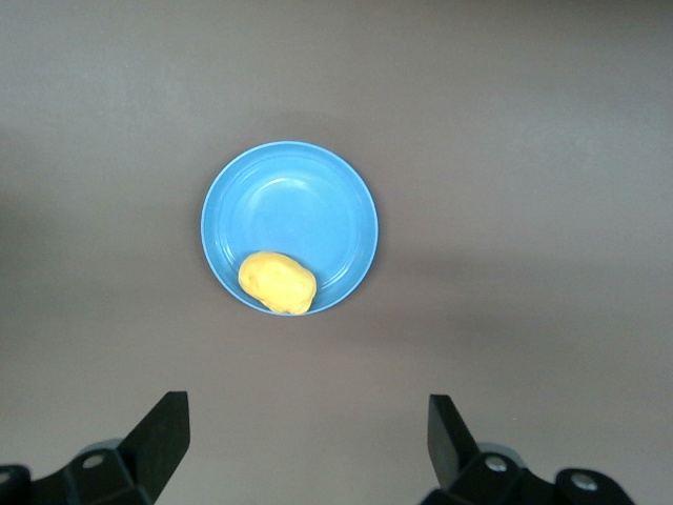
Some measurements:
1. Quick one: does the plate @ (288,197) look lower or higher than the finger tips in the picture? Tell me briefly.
The plate @ (288,197) is higher in the picture.
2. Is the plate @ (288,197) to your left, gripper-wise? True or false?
true
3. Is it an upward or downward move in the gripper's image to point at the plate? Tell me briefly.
In the picture, up.
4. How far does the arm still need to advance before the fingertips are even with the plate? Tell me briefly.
About 323 millimetres along the axis.
